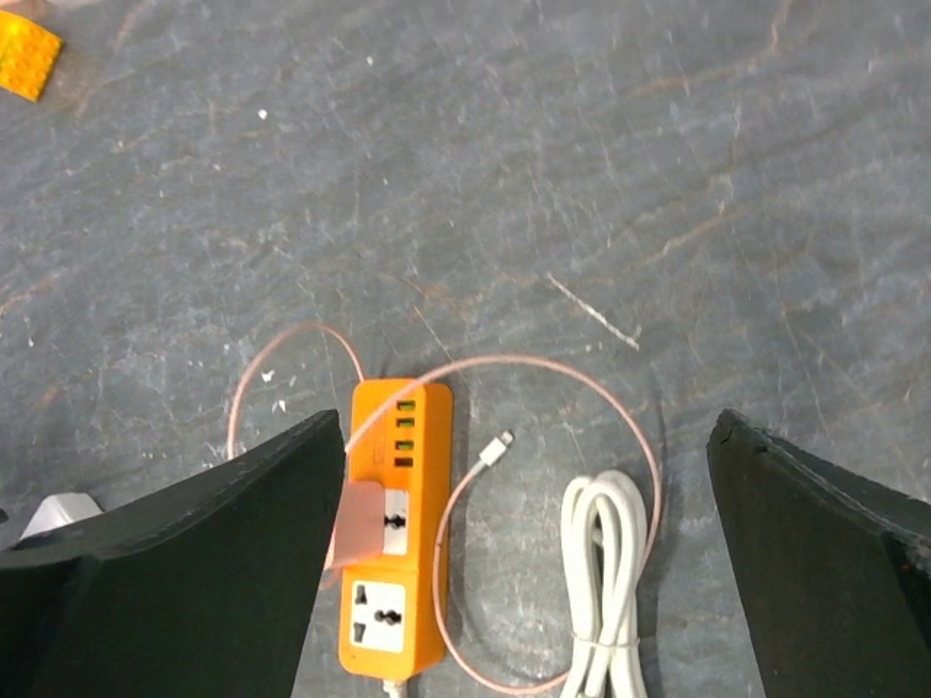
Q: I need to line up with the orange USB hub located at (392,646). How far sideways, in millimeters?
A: 72 millimeters to the left
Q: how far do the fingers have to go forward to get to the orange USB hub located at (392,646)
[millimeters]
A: Around 6 millimeters
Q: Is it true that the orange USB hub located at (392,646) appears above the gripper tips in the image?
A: No
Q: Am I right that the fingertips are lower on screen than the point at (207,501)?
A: No
